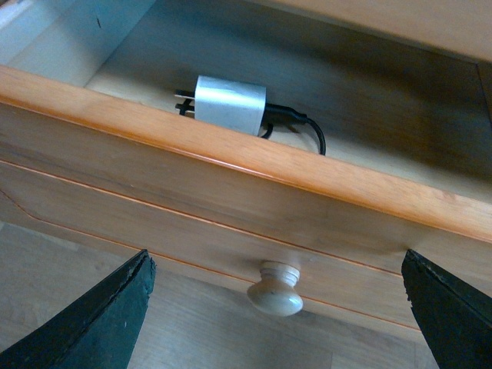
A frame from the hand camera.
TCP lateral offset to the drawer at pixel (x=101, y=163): Left: 0.054 metres
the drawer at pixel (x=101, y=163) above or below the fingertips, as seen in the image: Above
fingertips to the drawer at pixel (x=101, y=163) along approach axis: 0.012 metres
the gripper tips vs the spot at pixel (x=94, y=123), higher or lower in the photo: Lower
